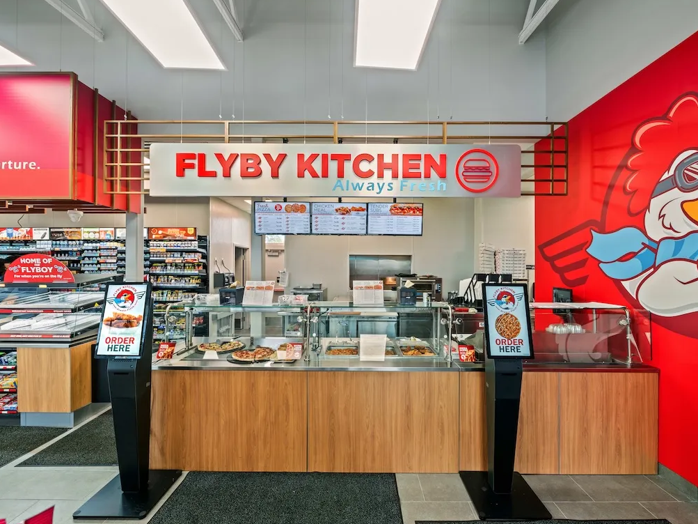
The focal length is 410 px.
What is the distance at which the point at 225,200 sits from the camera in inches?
373

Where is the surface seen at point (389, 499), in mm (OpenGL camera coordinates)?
(309, -1800, -3077)

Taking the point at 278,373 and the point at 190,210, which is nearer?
the point at 278,373

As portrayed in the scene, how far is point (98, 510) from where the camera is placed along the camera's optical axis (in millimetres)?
2911

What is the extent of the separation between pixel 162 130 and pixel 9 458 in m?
4.27

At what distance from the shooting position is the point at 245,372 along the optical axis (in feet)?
11.6

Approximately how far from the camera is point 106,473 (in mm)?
3527

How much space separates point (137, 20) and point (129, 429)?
3185 mm

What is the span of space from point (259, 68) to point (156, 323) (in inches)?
200

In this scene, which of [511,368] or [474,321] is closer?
[511,368]

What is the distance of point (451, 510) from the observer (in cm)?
295

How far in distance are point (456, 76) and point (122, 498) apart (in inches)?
233

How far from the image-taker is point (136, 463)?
3.12 m

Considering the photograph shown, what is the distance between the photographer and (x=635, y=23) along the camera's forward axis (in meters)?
3.68

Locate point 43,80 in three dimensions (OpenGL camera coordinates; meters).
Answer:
(-3.40, 2.02, -4.64)

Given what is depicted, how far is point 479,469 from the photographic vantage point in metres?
3.48

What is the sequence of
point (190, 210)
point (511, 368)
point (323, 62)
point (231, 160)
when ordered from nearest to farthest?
point (511, 368), point (231, 160), point (323, 62), point (190, 210)

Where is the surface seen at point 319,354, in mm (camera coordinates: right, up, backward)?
(-267, -837, -3701)

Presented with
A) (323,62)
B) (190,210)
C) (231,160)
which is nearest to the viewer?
(231,160)

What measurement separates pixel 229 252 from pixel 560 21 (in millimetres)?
7780

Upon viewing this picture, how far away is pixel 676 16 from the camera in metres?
3.21

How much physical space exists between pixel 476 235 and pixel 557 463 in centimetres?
682

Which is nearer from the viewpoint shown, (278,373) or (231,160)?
(278,373)
